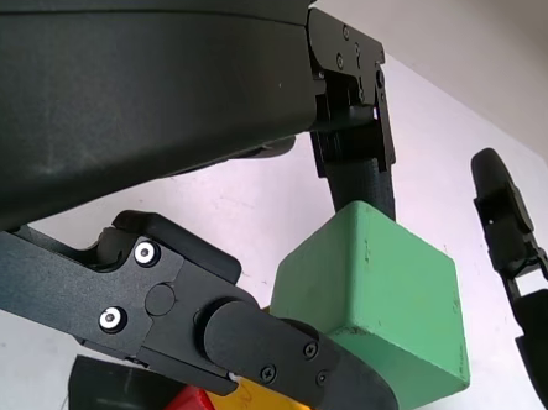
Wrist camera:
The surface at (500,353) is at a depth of 403 millimetres.
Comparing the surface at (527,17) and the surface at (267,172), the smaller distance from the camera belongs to the surface at (267,172).
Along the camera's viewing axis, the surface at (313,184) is 372 millimetres out.
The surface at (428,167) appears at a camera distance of 493 millimetres.
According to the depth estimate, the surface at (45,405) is 193 millimetres from the camera.
